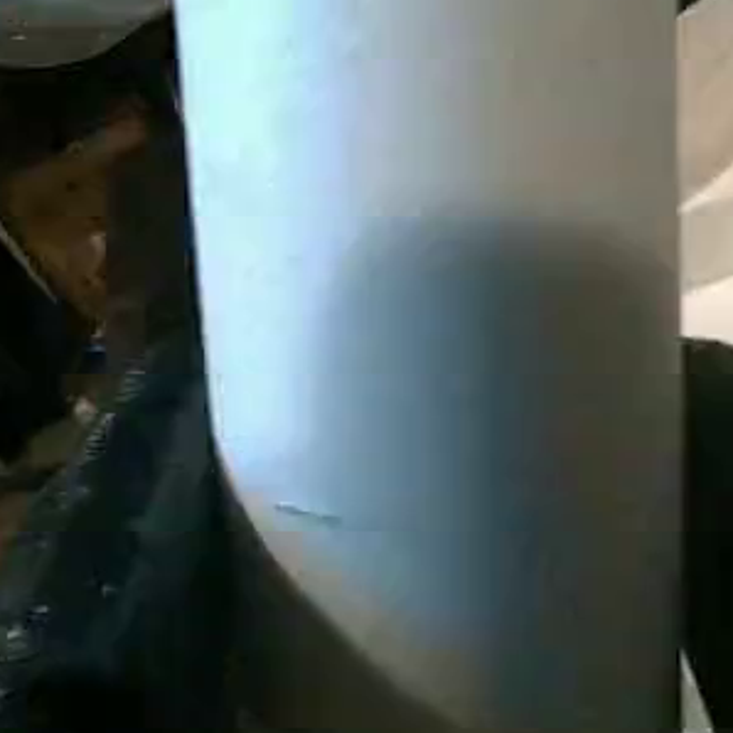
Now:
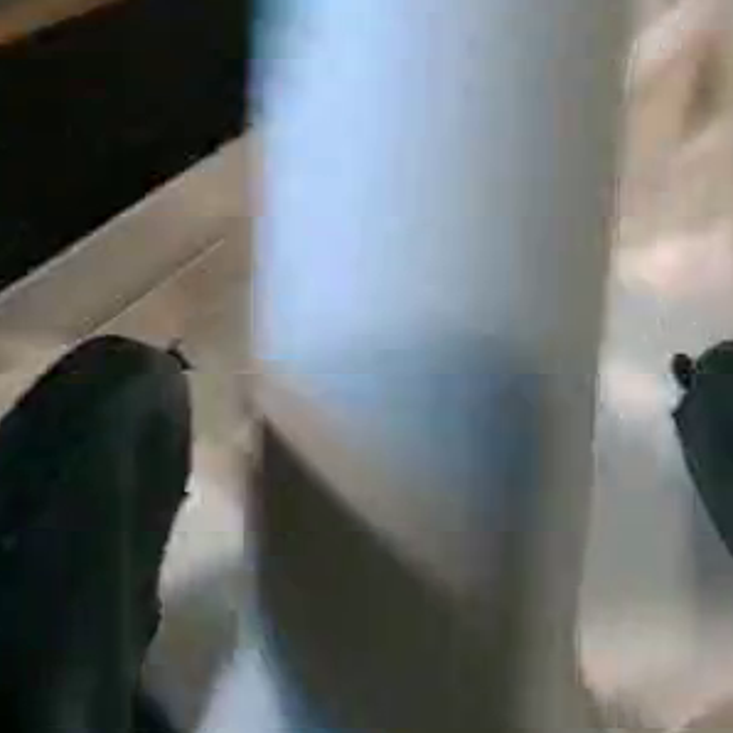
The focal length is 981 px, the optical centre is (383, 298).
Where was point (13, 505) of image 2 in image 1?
on the gripper
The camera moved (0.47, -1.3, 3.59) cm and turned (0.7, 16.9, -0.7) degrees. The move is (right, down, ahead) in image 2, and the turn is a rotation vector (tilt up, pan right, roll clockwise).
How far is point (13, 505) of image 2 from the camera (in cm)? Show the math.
In image 1: it moves with the camera, so can't triangulate
Depth ≈ 6.4 cm
